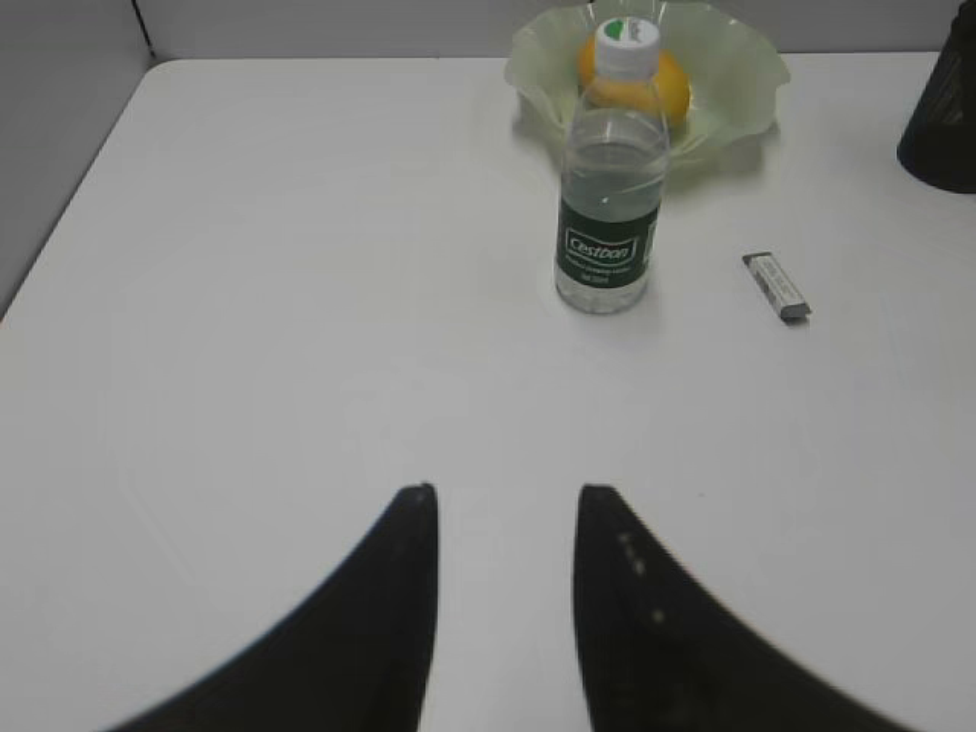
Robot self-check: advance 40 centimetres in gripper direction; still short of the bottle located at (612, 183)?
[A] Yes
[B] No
B
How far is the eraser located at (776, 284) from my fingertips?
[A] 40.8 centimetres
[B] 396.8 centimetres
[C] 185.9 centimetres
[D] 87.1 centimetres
A
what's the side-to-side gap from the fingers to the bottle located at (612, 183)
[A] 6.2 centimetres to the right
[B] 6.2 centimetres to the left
A
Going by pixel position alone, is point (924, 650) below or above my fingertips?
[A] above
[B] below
B
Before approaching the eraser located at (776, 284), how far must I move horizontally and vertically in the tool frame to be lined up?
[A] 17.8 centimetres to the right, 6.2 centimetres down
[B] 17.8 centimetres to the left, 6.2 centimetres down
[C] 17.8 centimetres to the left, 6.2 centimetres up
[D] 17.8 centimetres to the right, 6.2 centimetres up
A
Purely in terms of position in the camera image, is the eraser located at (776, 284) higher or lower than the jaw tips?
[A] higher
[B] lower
A
